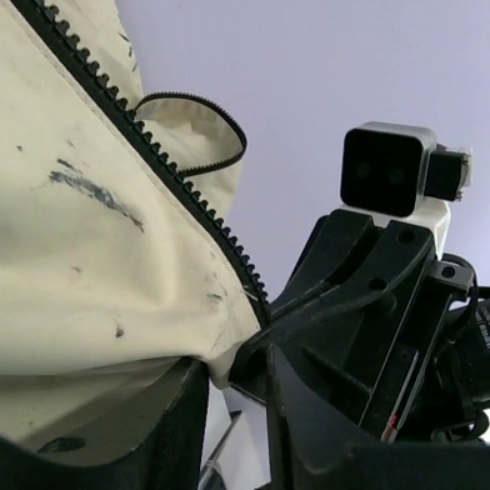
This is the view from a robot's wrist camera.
Please say if the black zipper teeth at 40,15 is on the left or right of the tool.
A) left
B) right
A
Let me know the depth of the black zipper teeth at 40,15.
A) 7.3 centimeters
B) 11.0 centimeters
C) 4.9 centimeters
D) 16.5 centimeters
B
